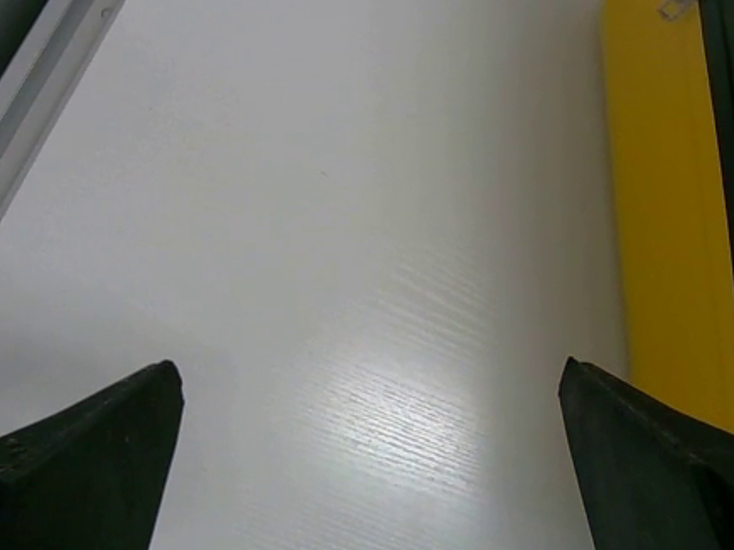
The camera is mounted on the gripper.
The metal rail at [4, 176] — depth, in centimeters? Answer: 32.7 cm.
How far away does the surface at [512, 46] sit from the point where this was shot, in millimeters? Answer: It's 403 mm away.
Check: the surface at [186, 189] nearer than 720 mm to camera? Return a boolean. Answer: true
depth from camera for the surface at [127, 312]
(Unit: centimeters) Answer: Looks like 31.8 cm.
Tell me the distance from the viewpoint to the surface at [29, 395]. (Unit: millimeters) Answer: About 300 mm from the camera.
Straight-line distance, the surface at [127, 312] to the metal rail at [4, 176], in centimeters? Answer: ~9.1 cm
